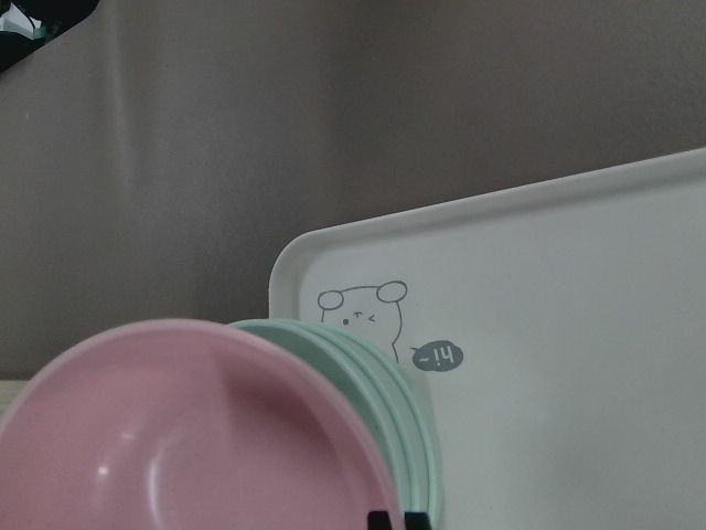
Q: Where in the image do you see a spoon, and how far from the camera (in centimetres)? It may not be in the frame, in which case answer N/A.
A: N/A
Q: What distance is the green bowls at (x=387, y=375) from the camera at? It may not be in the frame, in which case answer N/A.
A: 21.8 centimeters
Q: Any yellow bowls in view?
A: nope
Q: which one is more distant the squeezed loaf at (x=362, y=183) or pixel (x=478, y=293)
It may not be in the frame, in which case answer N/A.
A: N/A
